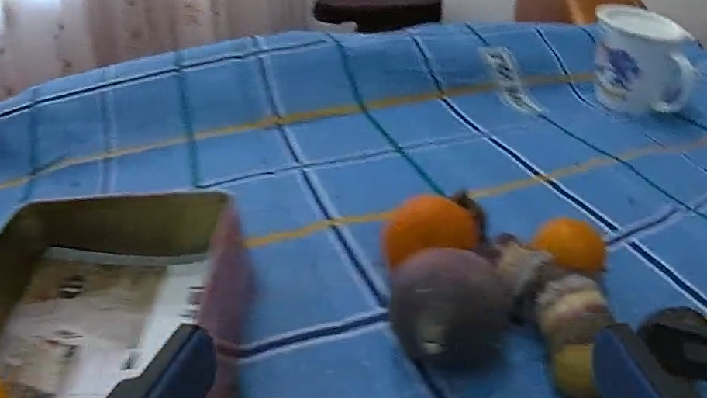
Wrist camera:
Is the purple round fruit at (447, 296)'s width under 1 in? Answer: no
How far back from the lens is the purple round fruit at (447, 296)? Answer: approximately 7.0 in
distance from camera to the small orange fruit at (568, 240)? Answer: approximately 8.9 in
